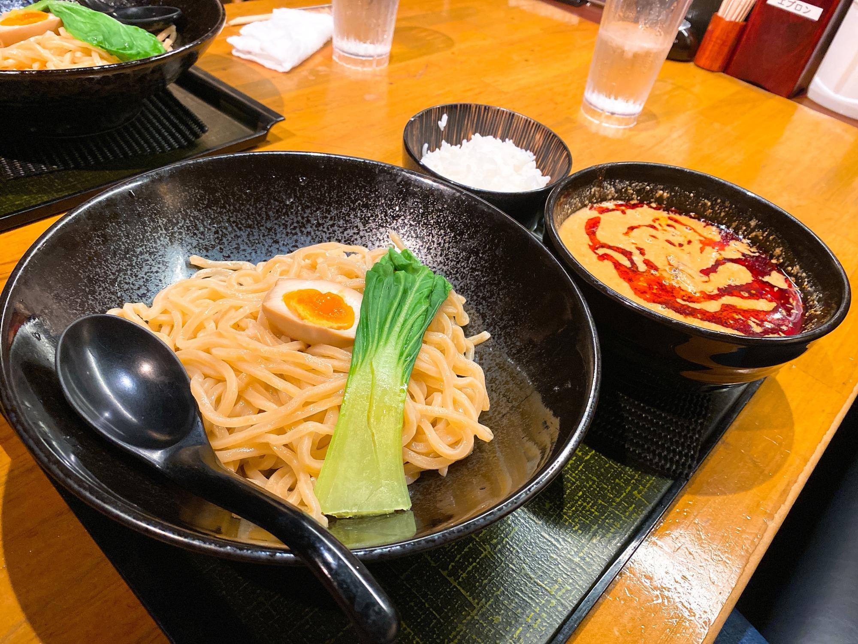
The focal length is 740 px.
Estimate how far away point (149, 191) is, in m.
0.330
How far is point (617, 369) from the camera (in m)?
0.339
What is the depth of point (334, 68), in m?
0.621
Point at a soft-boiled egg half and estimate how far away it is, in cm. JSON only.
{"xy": [313, 311], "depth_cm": 31.8}
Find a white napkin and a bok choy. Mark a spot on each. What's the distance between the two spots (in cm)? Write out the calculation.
White napkin: pixel (283, 37), depth ≈ 59.9 cm
Bok choy: pixel (380, 390), depth ≈ 29.6 cm
Offset across the image ≈ 27.3 cm
Depth offset = 59.9 − 29.6 = 30.3 cm
Total distance = √(offset across the image² + depth offset²) = √(27.3² + 30.3²) = 40.8 cm
